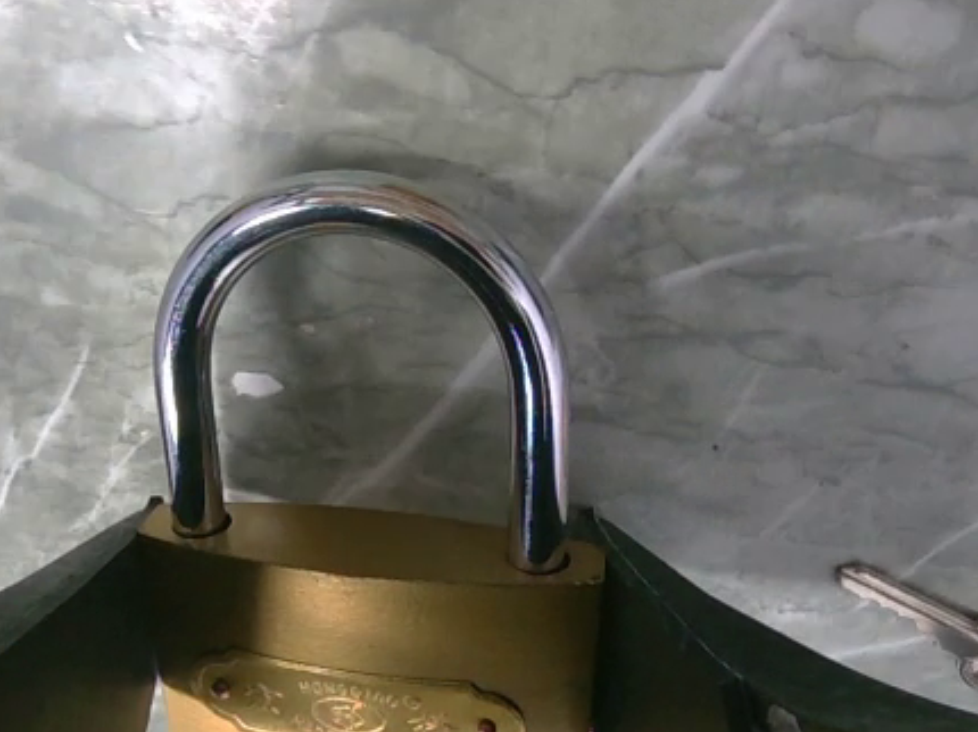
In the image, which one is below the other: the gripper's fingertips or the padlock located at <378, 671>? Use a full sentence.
The padlock located at <378, 671> appears below the gripper's fingertips in the image.

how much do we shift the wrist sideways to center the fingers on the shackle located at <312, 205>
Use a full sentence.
To line the gripper up with the shackle located at <312, 205>, it needs to move 0.2 in to the left.

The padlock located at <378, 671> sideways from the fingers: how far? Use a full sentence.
The side-to-side move that centers the gripper on the padlock located at <378, 671> is 0.1 in to the right.

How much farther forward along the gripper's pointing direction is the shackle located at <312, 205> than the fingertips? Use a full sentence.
In the pointing direction, the distance still to close between the jaws and the shackle located at <312, 205> is 0.3 in.

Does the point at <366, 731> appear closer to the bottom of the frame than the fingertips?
Yes.

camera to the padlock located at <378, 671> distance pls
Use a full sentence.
Measured from the camera, the padlock located at <378, 671> is 4.7 in away.

